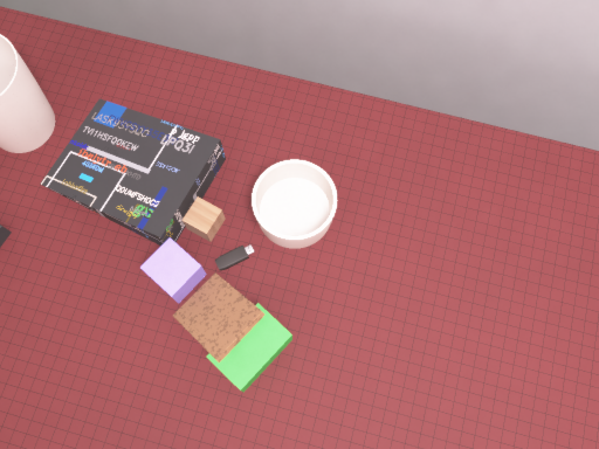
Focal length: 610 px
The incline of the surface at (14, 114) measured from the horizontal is 87°.
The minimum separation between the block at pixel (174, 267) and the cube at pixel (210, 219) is 0.8 inches.
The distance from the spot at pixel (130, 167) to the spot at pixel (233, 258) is 5.2 inches.
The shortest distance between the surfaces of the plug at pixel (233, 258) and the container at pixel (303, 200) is 0.7 inches.
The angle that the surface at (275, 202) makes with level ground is 0°.
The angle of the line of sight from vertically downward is 18°.
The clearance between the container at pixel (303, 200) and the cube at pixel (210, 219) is 1.1 inches.
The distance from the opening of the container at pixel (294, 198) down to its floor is 1.2 inches.
